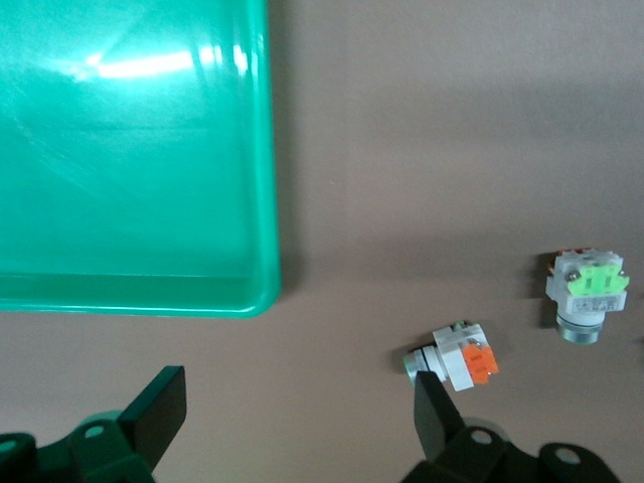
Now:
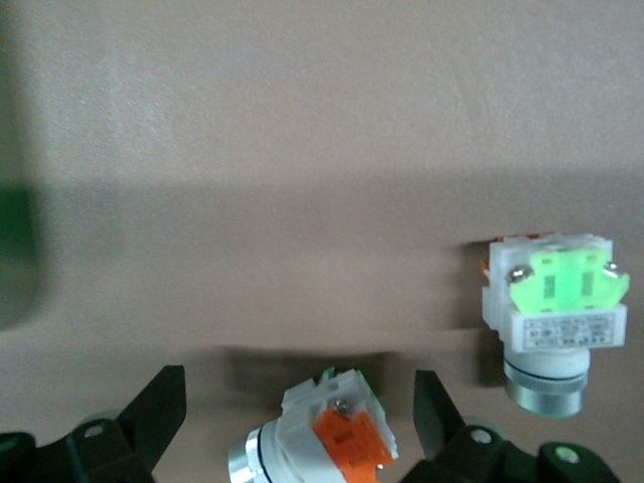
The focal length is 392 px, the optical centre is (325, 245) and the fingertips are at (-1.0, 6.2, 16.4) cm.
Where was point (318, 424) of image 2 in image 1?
[464, 351]
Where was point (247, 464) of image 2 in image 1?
[417, 366]
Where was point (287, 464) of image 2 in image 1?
[442, 368]
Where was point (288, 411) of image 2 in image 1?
[441, 342]
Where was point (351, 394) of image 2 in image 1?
[481, 338]
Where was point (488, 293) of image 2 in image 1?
[552, 281]
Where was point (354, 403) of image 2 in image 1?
[483, 342]
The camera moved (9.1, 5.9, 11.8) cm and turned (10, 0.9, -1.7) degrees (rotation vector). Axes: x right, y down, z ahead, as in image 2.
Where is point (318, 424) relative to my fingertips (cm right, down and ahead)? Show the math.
Same point in image 1: (464, 351)
Lens distortion: small
Corrected for the turn = (464, 351) rotated by (-10, -0.9, 1.7) degrees = (462, 432)
Shift in x = 462 - 318 = 144 px
Pixels from centre = 462 - 325 = 137 px
Depth = (focal length * move right - pixels from centre * move ahead) / shift = (392 * 9.1 - 137 * 11.8) / 144 = (3567.2 - 1616.6) / 144 = 1950.6 / 144 = 13.5 cm
Right of the camera = (x - centre x) * depth / focal length = (318 - 325) * 13.5 / 392 = -0.2 cm
Down from the camera = (y - centre y) * depth / focal length = (424 - 245) * 13.5 / 392 = 6.2 cm
From the fingertips = (right, down, depth) - fingertips = (-0.2, 6.2, 13.5) - (-1.0, 6.2, 16.4) = (0.8, 0.0, -2.9) cm
Is that point where the fingertips would close? maybe
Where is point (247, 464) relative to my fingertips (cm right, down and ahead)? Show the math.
Same point in image 1: (417, 366)
Lens distortion: small
Corrected for the turn = (417, 366) rotated by (-10, -0.9, 1.7) degrees = (412, 448)
Shift in x = 412 - 247 = 165 px
Pixels from centre = 412 - 325 = 87 px
Depth = (focal length * move right - pixels from centre * move ahead) / shift = (392 * 9.1 - 87 * 11.8) / 165 = (3567.2 - 1026.6) / 165 = 2540.6 / 165 = 15.4 cm
Right of the camera = (x - centre x) * depth / focal length = (247 - 325) * 15.4 / 392 = -3.1 cm
Down from the camera = (y - centre y) * depth / focal length = (464 - 245) * 15.4 / 392 = 8.6 cm
From the fingertips = (right, down, depth) - fingertips = (-3.1, 8.6, 15.4) - (-1.0, 6.2, 16.4) = (-2.1, 2.4, -1.0) cm
Is that point where the fingertips would close? no
